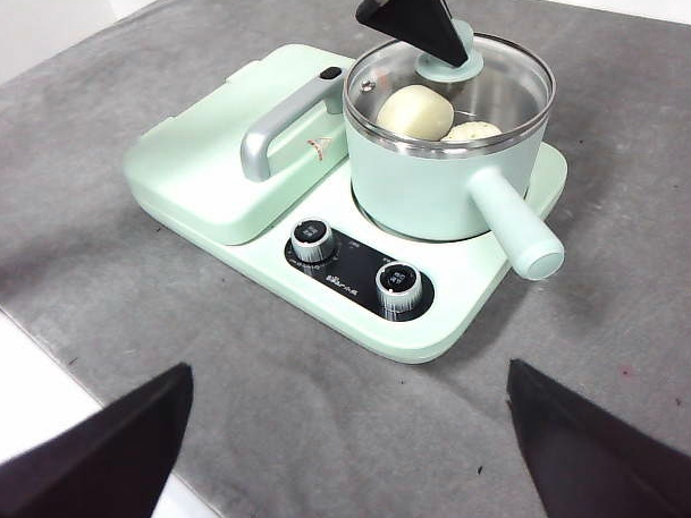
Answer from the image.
- distance from camera to the point at (681, 379): 37 cm
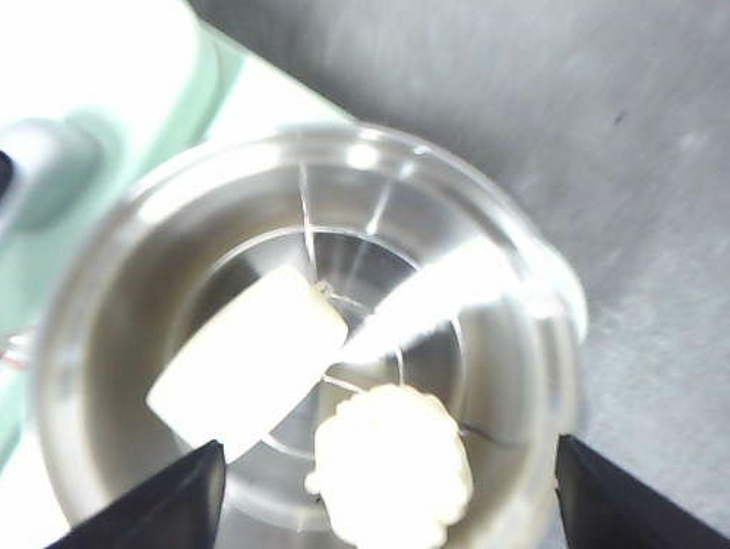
- distance from camera to the point at (269, 409): 20 cm
